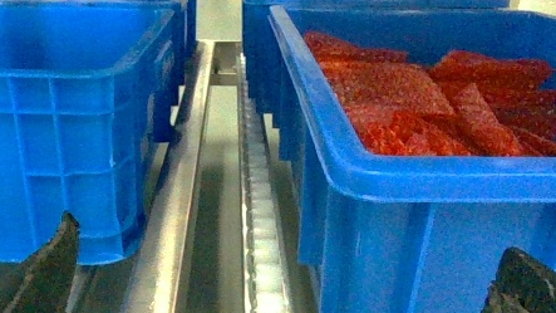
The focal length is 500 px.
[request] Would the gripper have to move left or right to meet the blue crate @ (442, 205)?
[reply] right
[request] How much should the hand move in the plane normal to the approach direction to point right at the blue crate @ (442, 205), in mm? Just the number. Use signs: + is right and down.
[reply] 86, 67
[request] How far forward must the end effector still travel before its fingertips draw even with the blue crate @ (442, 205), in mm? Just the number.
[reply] 102
